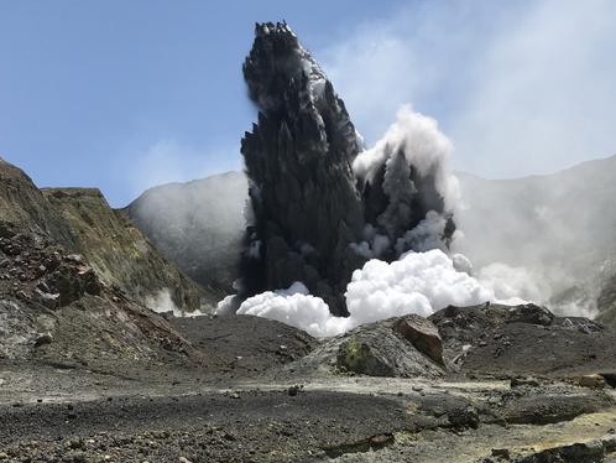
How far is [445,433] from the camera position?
2239cm

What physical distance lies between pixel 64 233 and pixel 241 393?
39429 mm

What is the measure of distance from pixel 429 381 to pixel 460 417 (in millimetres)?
9365

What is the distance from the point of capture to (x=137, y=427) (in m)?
17.3

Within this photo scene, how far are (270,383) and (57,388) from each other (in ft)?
28.9

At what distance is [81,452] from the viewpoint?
49.6ft

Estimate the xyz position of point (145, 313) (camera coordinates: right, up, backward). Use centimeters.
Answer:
(-917, -465, -3846)

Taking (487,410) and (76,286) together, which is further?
(76,286)

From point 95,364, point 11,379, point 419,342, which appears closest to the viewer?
point 11,379

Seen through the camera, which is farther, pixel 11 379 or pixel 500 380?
pixel 500 380

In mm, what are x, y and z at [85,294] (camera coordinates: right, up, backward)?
(-11414, -3221, -35094)

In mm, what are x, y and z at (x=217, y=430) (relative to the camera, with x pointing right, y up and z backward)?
(-2403, -5254, -17956)

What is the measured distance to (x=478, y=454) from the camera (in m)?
20.3

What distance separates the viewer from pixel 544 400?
89.2 feet

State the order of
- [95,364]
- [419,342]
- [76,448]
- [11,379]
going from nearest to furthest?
[76,448]
[11,379]
[95,364]
[419,342]

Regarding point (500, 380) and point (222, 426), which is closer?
point (222, 426)

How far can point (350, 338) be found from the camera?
120 feet

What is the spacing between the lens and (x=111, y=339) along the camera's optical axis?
32.5 meters

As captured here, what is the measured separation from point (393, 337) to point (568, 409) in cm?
1320

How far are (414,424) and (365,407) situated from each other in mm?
1686

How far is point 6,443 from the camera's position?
1506 cm

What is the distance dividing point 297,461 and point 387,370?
1782 centimetres

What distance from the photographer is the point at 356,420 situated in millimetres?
21088
